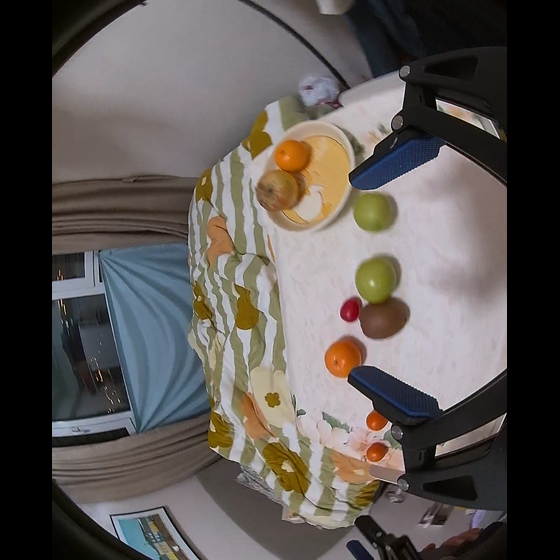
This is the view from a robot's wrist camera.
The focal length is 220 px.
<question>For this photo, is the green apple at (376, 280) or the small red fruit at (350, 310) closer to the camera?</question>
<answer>The green apple</answer>
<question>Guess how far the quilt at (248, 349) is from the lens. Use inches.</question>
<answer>32 inches</answer>
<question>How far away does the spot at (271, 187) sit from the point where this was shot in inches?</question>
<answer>13 inches</answer>
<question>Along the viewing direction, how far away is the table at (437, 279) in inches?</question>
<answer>9 inches</answer>
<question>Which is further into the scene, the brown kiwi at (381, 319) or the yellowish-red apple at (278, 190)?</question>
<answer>The yellowish-red apple</answer>
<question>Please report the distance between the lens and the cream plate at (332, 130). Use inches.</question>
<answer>10 inches</answer>
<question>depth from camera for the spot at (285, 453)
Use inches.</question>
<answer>31 inches</answer>
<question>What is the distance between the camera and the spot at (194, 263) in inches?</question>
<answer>45 inches</answer>
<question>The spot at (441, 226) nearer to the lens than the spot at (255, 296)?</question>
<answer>Yes</answer>
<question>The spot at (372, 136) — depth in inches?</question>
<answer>10 inches</answer>
